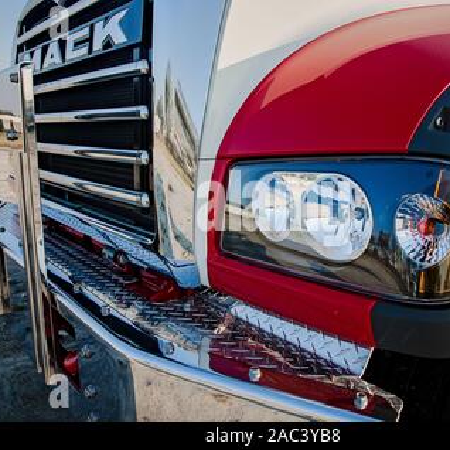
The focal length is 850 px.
Input: Tell me how long the chrome vertical bar located at [36, 231] is, end to end.
Output: 3.0 ft.
Input: Compared to 0.3 ft, is the chrome vertical bar located at [36, 231] wider?
Output: No.
Input: The chrome headlight housing located at [362, 224] or the chrome vertical bar located at [36, 231], which one's closer?
Output: The chrome headlight housing.
Input: I'd like the distance from the camera to the chrome bumper located at [194, 348].
Output: 6.7 ft.
